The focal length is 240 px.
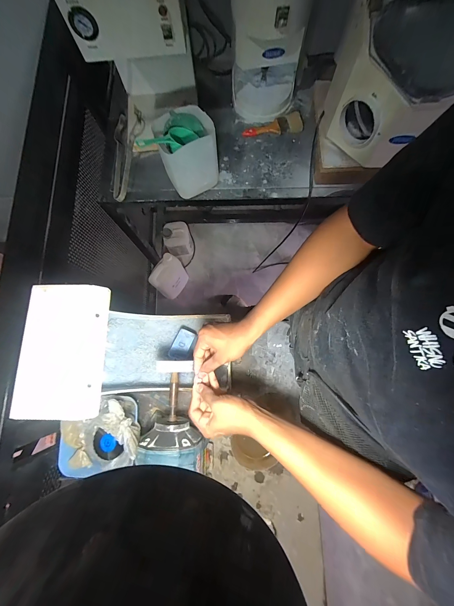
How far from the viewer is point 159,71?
2.443 feet

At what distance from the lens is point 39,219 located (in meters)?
0.821

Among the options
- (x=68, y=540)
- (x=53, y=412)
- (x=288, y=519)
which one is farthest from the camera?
(x=288, y=519)

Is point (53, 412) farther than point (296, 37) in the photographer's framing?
No

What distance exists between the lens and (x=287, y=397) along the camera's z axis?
63.1 centimetres

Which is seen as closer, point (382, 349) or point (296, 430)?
point (382, 349)

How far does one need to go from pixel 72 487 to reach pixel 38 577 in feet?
0.103

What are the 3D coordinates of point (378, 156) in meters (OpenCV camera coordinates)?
(0.405, -0.391, 0.653)

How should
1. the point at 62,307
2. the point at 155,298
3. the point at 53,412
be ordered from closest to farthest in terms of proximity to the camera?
1. the point at 53,412
2. the point at 62,307
3. the point at 155,298

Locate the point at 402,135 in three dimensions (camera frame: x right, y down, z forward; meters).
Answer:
(0.421, -0.403, 0.587)

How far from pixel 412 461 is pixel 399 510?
4.80 inches

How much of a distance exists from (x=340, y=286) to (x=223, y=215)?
3.407ft

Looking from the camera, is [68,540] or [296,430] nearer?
[68,540]

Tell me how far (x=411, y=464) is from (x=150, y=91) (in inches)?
44.28

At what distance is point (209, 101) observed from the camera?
82.8cm

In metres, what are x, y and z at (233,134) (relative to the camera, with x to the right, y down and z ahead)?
(0.022, -0.570, 0.827)

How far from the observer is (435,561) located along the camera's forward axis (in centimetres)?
24.6

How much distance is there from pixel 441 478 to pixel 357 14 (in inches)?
31.96

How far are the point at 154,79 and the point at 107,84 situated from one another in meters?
0.156

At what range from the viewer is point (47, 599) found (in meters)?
0.075

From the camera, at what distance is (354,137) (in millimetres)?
646

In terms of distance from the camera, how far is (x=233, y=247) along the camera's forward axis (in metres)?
1.524

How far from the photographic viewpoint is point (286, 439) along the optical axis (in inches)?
15.02
